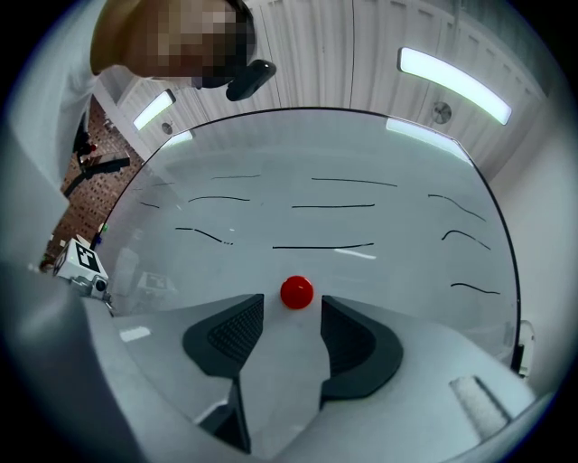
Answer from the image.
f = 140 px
> Estimate the distance between the camera and the magnet at (295, 292). Answer in m. Return JSON.
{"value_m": 0.114}
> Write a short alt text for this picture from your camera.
A dark two-fingered gripper faces a white board with short black lines drawn on it and a round red object.
> Estimate the distance that separates the magnet at (295, 292) and the surface at (367, 139). Answer in m. Return JSON.
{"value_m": 0.302}
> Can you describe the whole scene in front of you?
My two dark gripper fingers are open in front of a shiny white surface with several short black lines and a round red object on it. A person with a blurred face leans in at the upper left, and bright light panels shine on a pale ceiling. Part of a brown floor and a box with a black-and-white marker show at the left.
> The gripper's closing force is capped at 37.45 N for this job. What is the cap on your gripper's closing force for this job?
My closing force is capped at 37.45 N.
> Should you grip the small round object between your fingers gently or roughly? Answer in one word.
Gently
